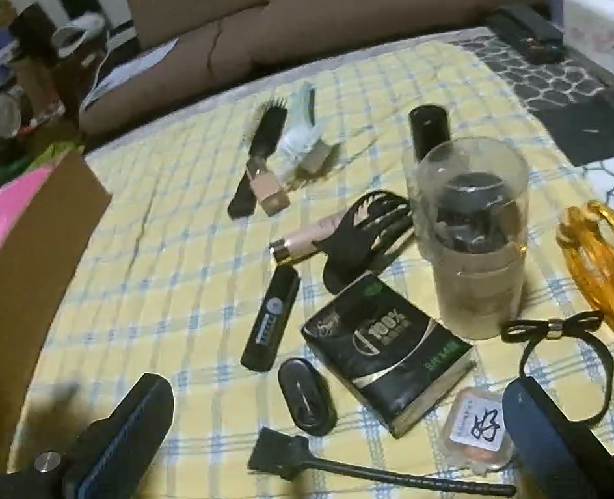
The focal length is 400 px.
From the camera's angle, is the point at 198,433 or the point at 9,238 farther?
the point at 9,238

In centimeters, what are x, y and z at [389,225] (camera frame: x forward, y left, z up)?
(24.1, -5.0, 1.5)

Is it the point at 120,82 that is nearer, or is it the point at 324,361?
the point at 324,361

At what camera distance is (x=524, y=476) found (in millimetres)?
137

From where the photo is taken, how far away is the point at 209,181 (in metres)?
0.404

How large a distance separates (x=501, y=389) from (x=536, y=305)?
54mm

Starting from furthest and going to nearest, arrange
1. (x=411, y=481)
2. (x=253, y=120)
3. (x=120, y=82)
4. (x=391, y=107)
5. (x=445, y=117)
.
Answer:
1. (x=120, y=82)
2. (x=253, y=120)
3. (x=391, y=107)
4. (x=445, y=117)
5. (x=411, y=481)

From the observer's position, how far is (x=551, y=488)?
0.065m

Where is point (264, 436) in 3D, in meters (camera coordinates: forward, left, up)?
(0.193, 0.024, -0.097)

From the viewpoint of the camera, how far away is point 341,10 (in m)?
0.900

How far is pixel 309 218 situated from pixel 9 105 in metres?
1.823

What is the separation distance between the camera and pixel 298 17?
3.066ft

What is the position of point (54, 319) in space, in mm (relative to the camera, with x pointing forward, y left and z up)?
(335, 249, -66)

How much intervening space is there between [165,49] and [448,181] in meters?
1.272

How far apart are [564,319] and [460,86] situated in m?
0.289

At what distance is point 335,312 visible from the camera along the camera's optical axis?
0.666 ft

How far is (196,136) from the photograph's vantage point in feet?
1.641

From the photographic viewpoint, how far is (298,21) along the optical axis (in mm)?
929

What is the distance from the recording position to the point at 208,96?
103.3 cm

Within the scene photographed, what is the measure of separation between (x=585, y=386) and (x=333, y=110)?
0.363 metres

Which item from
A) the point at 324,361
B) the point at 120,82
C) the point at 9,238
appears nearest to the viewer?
the point at 324,361

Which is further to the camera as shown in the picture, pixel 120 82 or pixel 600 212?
pixel 120 82

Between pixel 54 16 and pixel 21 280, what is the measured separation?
1847 millimetres
